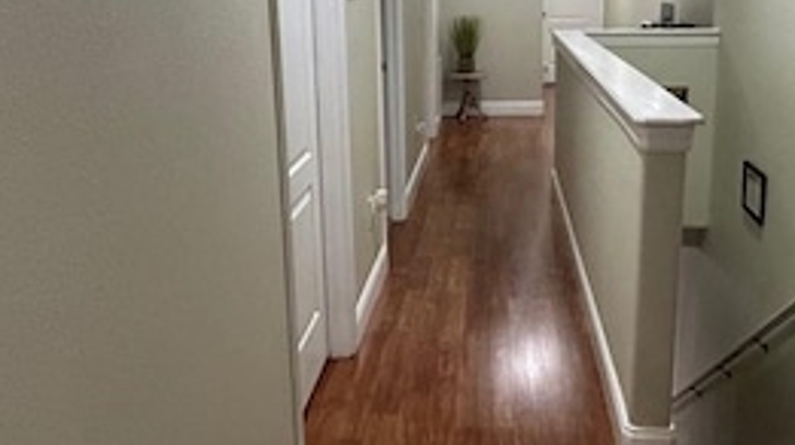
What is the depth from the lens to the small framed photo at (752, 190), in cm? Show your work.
Edges: (755, 164), (753, 225)
Physical size parallel to the image plane ≈ 33.5 cm
Apparent size = √((755 - 753)² + (225 - 164)²) = 61 px
Focal length ≈ 790 px
Depth = focal length · physical size / apparent size = 790 · 33.5 / 61 = 433.9 cm
